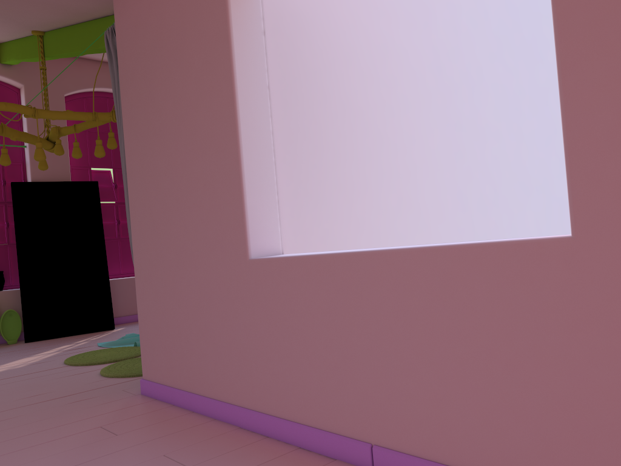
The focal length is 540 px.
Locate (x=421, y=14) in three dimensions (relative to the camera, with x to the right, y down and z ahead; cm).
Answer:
(87, -176, 423)

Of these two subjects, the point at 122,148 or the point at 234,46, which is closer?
the point at 234,46

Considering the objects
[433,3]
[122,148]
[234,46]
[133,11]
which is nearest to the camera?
[234,46]

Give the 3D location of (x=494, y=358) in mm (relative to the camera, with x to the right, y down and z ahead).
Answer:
(630, 410, 1842)

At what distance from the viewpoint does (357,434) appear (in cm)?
234

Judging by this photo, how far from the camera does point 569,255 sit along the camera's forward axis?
5.38ft

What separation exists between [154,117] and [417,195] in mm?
1953

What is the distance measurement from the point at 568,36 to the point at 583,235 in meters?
0.60

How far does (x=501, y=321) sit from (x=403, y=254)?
458mm

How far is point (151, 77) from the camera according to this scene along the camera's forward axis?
3546 millimetres

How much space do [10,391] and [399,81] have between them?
392cm

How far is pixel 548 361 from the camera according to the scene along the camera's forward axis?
1704 millimetres

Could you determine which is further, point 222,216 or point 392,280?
point 222,216

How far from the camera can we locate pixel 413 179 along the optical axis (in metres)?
4.02

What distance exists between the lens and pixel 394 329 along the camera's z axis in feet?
7.07

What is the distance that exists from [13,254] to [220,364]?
585 cm

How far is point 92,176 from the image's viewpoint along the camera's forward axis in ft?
27.9

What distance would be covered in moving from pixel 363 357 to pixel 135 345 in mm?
4279

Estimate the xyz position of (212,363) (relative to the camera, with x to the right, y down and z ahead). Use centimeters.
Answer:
(-58, 74, 318)

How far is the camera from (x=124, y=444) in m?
2.85

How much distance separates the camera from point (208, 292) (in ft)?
10.4

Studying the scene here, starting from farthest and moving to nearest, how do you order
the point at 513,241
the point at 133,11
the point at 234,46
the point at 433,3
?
the point at 433,3 > the point at 133,11 > the point at 234,46 > the point at 513,241

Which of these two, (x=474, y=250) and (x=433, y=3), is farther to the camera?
(x=433, y=3)
